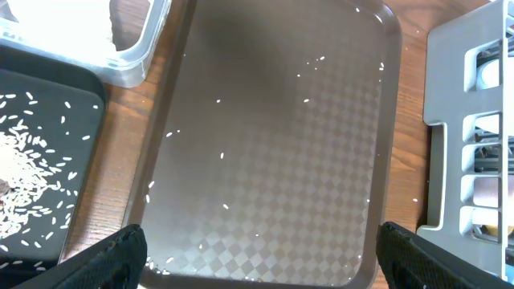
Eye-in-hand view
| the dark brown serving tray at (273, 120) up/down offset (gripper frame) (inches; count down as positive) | 1.5 |
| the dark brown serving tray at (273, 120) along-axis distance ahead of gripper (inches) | 8.8 |
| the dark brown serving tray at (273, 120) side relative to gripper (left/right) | right |
